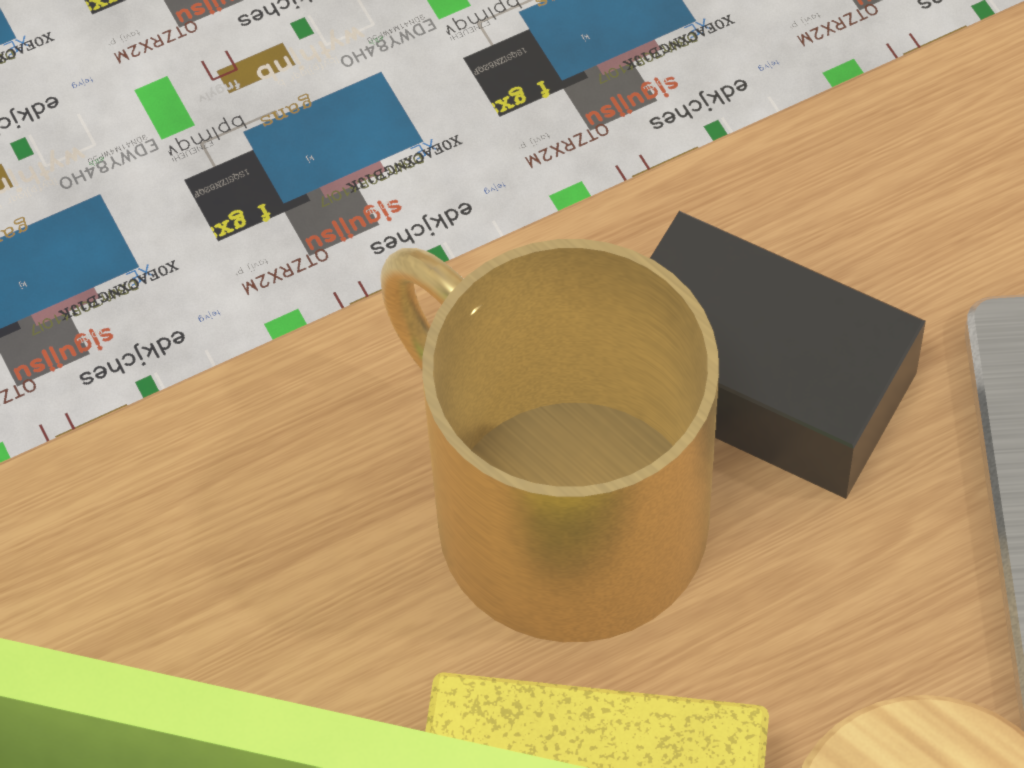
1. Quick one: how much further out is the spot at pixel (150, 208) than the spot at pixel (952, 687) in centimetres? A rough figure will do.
83
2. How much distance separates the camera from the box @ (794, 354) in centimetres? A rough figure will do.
92
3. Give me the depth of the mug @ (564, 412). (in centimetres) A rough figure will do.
95
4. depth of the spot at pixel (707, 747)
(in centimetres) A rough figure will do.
86
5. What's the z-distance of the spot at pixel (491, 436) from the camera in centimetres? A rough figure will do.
95
